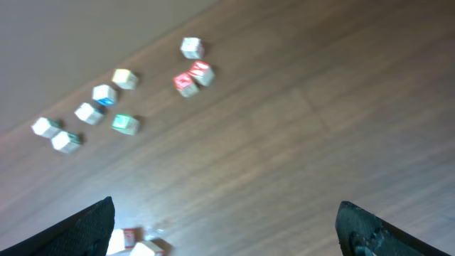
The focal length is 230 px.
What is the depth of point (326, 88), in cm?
38.0
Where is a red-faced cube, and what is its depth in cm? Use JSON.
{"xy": [185, 85], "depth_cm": 42.2}
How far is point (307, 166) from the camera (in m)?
0.34
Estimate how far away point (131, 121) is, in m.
0.43
